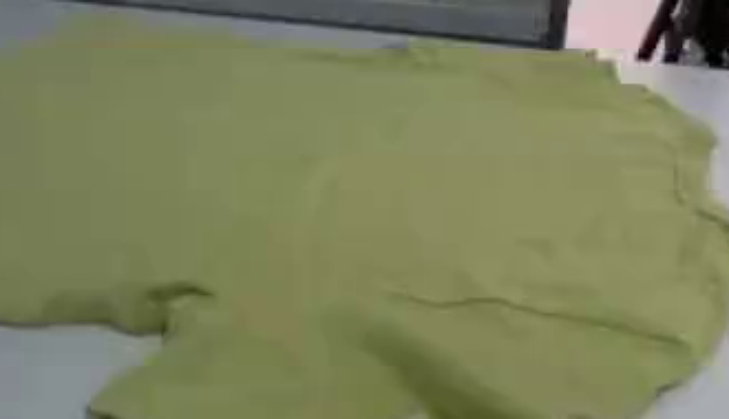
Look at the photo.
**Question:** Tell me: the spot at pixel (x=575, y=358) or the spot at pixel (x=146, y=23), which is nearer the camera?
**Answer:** spot at pixel (x=575, y=358)

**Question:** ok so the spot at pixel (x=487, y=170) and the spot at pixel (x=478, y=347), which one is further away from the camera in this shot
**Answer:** spot at pixel (x=487, y=170)

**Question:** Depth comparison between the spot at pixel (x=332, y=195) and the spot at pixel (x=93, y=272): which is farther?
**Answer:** spot at pixel (x=332, y=195)

